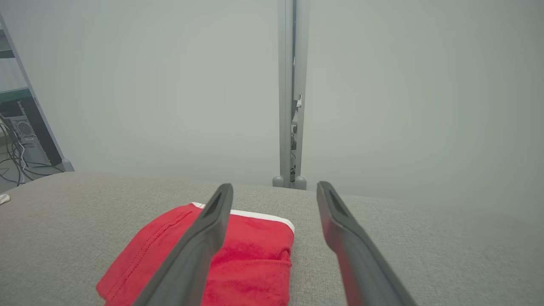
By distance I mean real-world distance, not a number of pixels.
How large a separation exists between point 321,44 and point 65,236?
2.032ft

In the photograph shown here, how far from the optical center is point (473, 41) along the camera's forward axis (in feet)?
1.46

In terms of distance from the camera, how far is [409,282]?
0.704 ft

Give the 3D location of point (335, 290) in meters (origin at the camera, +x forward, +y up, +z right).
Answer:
(0.209, -0.140, 0.065)

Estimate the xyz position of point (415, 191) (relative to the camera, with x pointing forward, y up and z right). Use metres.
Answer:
(0.607, -0.115, 0.422)

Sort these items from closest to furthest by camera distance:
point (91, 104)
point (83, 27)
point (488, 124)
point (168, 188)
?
1. point (168, 188)
2. point (488, 124)
3. point (83, 27)
4. point (91, 104)

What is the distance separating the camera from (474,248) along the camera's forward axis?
0.26 metres

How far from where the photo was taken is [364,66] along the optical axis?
1.713 feet

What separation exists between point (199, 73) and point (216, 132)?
0.590 ft

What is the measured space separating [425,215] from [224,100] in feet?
1.80

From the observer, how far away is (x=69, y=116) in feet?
2.47

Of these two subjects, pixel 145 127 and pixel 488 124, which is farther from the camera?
pixel 145 127

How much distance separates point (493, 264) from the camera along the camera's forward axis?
0.763 feet

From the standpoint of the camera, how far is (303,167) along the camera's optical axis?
67.1cm

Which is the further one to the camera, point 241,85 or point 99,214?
point 241,85

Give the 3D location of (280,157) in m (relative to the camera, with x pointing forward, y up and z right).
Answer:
(0.668, -0.017, 0.029)

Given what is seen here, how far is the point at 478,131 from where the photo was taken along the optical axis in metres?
0.51

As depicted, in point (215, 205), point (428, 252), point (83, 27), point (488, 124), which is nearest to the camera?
point (215, 205)

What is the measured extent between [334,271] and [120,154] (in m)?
0.85

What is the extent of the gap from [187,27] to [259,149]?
395mm

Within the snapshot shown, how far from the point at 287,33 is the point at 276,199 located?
1.383ft

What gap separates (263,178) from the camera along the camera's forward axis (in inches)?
27.94

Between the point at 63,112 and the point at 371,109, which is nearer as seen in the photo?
the point at 371,109
